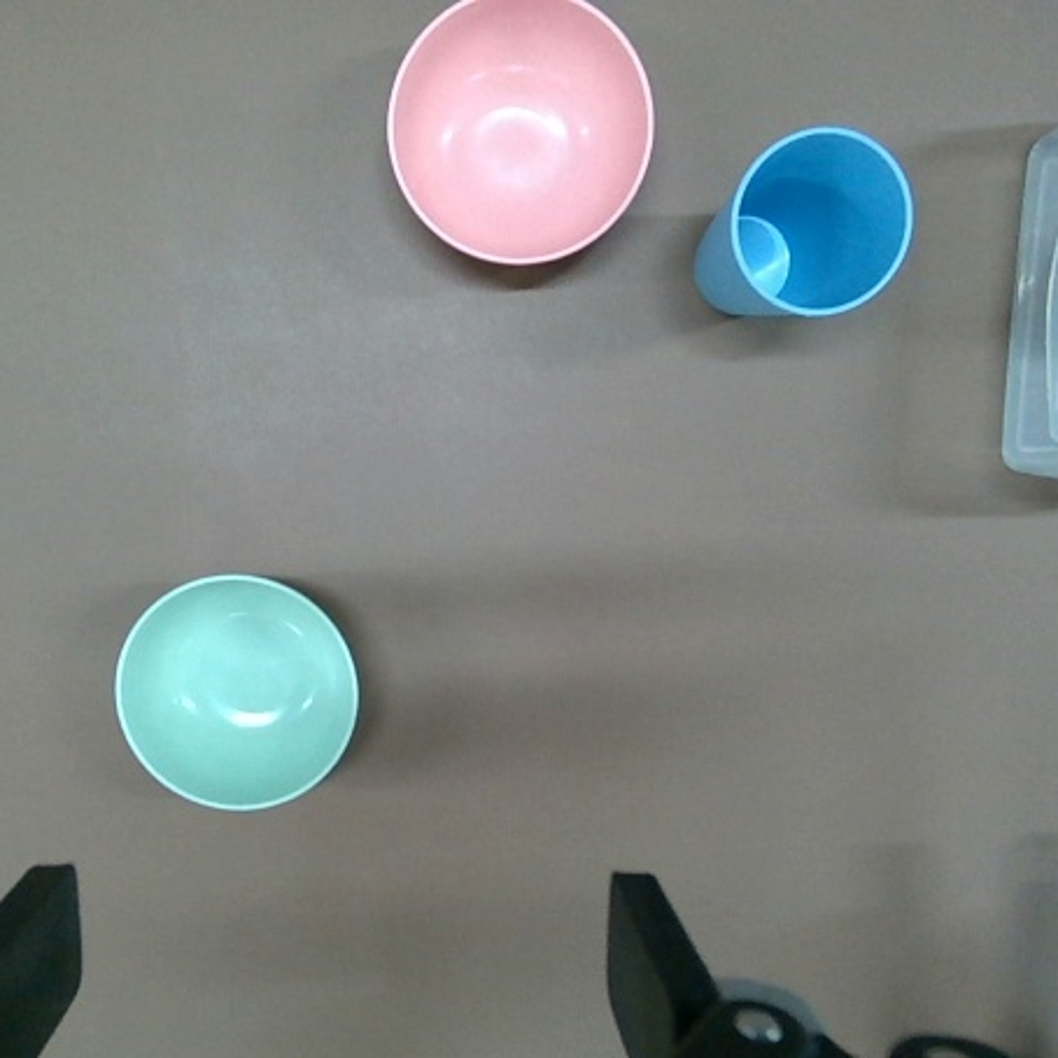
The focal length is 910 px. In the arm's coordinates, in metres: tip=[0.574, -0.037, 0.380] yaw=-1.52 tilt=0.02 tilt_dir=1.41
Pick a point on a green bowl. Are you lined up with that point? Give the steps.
Green bowl: pixel (236, 681)
Where the gripper would land: (400, 591)
Gap right in the image ≈ -0.100 m
Gap up in the image ≈ -0.055 m
Image right, in the arm's axes = (cos(yaw), sin(yaw)) = (cos(-1.52), sin(-1.52)) = (0.051, -0.999)
Image up, in the arm's axes = (-sin(yaw), cos(yaw)) = (0.999, 0.051)
Move = gap right × image right + gap up × image up = -0.100 × (0.051, -0.999) + (-0.055) × (0.999, 0.051) = (-0.060, 0.097) m
New position = tip + move = (0.574, -0.037) + (-0.060, 0.097) = (0.514, 0.060) m
Length of the move = √((-0.060)² + 0.097²) = 0.114 m
Lined up (within 0.02 m)? 0.114 ≥ 0.02, so no
